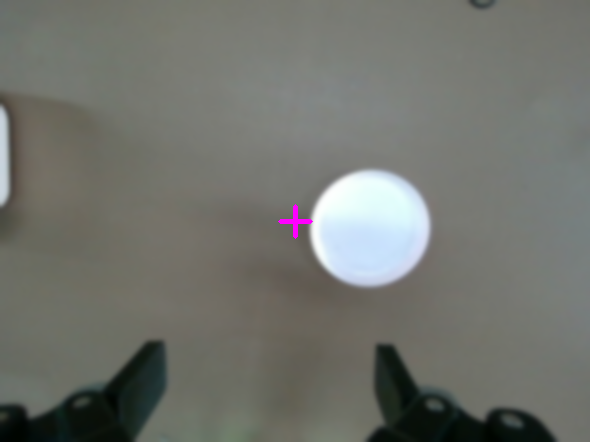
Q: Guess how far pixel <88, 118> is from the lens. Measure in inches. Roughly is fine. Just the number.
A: 22
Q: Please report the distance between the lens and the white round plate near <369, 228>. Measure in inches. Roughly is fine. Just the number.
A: 22
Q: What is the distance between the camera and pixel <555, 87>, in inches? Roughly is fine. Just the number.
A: 21
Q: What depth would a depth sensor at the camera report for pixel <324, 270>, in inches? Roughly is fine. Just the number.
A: 23
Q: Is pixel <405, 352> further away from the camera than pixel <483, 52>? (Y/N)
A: Y
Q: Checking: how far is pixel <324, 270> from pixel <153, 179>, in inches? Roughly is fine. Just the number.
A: 12
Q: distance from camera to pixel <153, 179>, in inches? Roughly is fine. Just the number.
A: 23
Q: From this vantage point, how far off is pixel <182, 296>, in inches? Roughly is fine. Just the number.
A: 24
